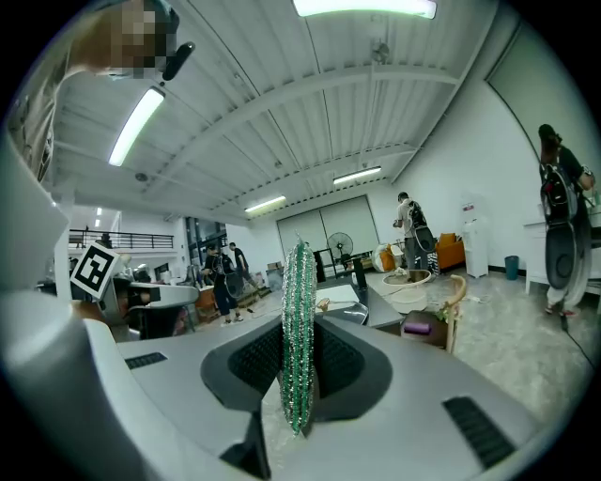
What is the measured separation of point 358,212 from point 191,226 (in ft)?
23.498

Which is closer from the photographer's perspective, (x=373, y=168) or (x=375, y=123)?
(x=375, y=123)

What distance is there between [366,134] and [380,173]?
7.477 feet

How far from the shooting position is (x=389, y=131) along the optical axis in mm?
2134

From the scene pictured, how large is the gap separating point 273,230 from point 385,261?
154.96 inches

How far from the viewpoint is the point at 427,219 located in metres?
2.947

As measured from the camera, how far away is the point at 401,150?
8.240 ft

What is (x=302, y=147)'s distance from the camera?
2317 millimetres

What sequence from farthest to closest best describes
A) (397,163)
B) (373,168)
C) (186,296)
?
(397,163), (373,168), (186,296)

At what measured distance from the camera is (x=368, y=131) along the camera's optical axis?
207.0cm

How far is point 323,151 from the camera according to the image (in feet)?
8.414

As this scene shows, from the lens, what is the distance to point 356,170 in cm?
359.8

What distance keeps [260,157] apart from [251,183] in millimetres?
905

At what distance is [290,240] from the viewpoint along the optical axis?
17.446 feet

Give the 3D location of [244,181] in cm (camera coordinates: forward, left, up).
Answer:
(294.6, 129.7, 146.3)

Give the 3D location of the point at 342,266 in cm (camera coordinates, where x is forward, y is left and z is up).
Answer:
(458.2, -135.8, -68.4)

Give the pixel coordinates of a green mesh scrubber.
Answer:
[298, 329]

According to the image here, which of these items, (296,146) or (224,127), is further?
(296,146)
